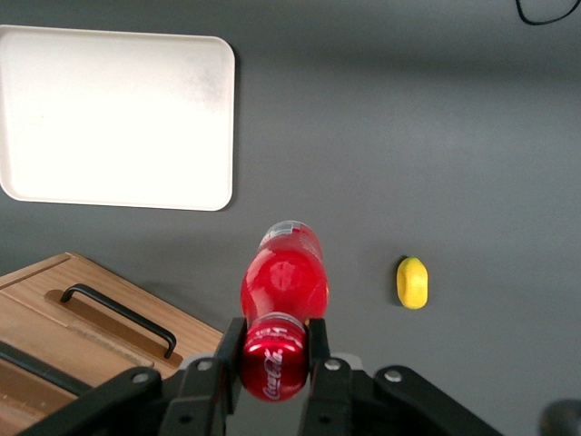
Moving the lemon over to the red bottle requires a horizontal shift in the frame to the left.
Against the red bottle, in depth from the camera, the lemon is farther.
